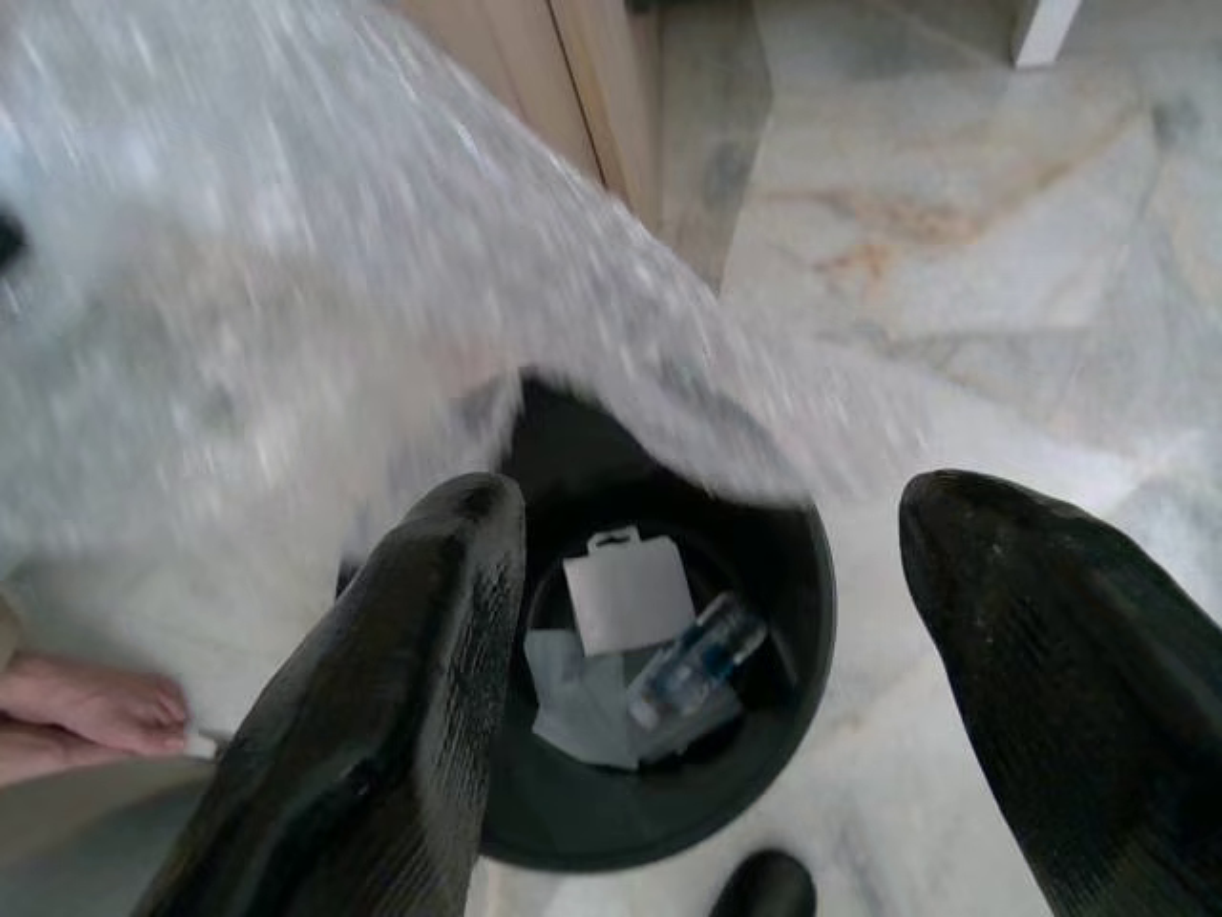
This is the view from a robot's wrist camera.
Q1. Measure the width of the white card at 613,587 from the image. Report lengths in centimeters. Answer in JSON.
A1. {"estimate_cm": 10.2}

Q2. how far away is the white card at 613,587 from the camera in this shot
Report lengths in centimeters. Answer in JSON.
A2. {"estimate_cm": 68.2}

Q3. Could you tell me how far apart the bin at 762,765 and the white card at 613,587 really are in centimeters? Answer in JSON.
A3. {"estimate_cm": 28.7}

